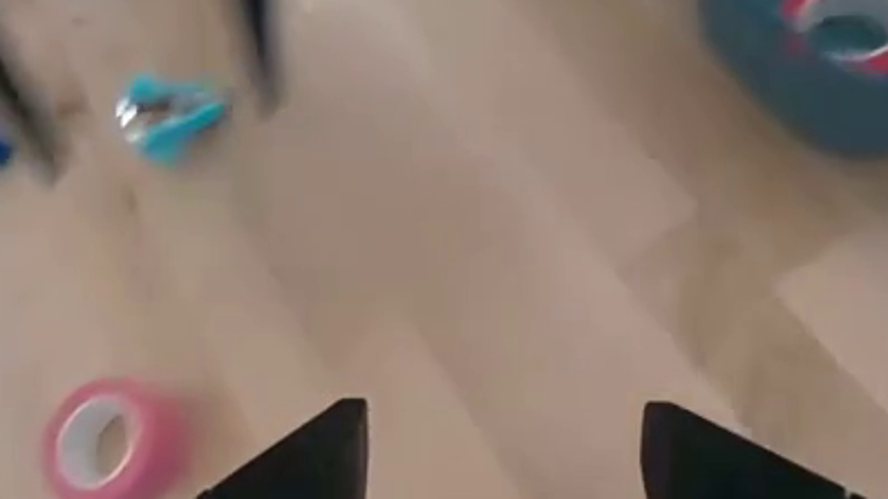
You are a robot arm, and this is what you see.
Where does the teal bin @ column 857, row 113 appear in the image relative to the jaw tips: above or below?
In the image, the teal bin @ column 857, row 113 is above the jaw tips.
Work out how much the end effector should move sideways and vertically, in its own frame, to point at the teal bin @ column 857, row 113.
You'd move 14.9 centimetres to the right and 2.9 centimetres up.
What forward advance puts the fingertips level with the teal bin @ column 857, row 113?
19.1 centimetres ahead.
